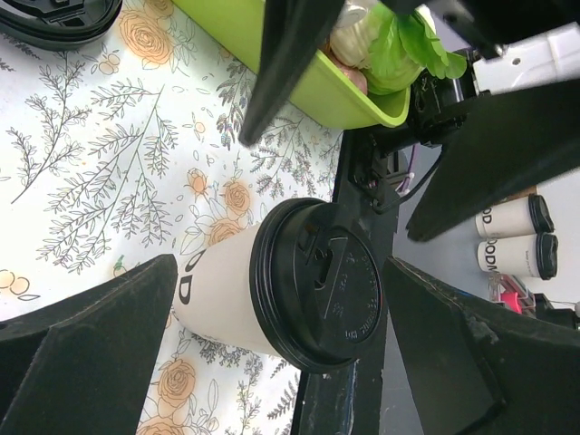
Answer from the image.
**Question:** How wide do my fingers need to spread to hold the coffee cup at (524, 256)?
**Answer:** About 7.4cm.

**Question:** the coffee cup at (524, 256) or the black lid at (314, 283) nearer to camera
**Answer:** The black lid.

